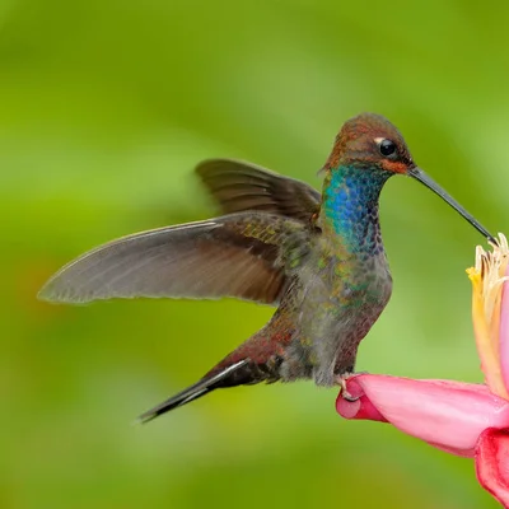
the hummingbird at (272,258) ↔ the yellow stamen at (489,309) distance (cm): 6
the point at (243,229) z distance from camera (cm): 46
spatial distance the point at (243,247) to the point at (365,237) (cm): 4
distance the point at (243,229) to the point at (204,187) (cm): 4
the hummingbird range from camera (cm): 47
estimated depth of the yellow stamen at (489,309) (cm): 46
